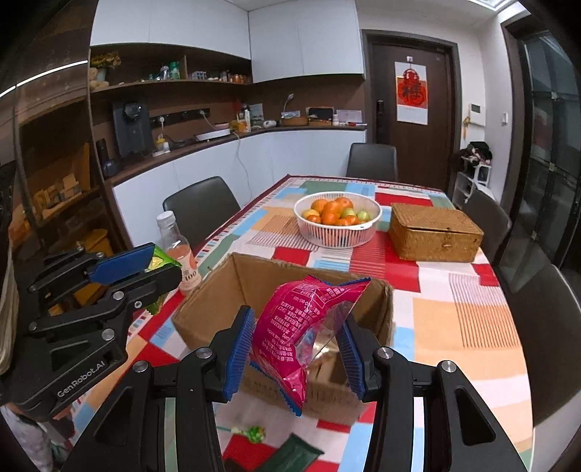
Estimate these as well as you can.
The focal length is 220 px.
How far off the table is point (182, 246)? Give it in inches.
about 4.7 inches

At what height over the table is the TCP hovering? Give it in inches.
about 9.0 inches

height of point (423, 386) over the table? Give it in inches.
about 9.8 inches

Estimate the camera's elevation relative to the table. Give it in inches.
about 13.0 inches

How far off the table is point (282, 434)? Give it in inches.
about 0.0 inches

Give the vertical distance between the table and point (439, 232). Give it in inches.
about 3.4 inches

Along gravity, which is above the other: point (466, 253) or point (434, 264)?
point (466, 253)

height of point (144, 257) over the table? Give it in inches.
about 10.1 inches

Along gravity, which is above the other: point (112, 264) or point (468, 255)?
point (112, 264)

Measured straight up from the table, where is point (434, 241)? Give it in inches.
about 2.4 inches

